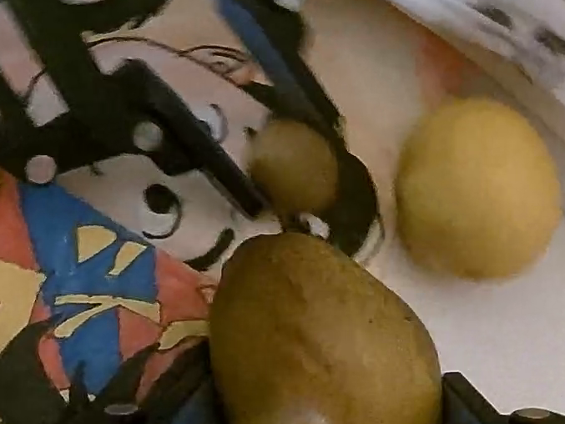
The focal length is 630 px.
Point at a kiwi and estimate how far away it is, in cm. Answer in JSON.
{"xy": [325, 366], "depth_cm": 12.2}
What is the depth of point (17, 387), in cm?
14.4
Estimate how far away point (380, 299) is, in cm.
13.3
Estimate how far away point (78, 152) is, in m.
0.138
